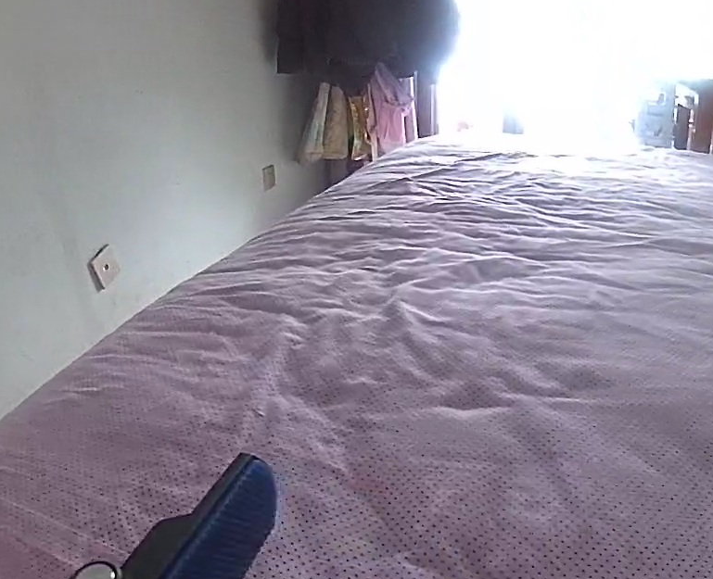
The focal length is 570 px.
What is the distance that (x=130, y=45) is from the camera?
1.397m

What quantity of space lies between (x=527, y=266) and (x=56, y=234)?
1160 millimetres

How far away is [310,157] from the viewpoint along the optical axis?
2.286 m

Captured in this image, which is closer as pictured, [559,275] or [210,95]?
[559,275]

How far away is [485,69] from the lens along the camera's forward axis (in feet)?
8.862

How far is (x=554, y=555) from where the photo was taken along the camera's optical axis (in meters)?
0.257

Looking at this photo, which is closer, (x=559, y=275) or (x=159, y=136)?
(x=559, y=275)

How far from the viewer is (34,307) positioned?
1228 millimetres

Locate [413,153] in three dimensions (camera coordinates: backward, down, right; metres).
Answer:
(-1.330, -0.324, 0.129)

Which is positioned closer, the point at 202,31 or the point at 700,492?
the point at 700,492

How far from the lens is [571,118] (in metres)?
2.531

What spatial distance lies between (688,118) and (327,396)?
204.6 cm

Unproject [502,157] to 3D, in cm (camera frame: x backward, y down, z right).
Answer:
(-123.5, -30.2, 32.3)

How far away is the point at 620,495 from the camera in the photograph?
0.285 metres

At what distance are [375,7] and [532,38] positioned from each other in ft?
3.243

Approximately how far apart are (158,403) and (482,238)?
0.472 metres

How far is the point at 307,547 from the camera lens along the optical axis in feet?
0.927

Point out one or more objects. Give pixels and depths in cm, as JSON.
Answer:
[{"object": "wrinkled pink dotted bedspread", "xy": [550, 347], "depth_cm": 44.5}]
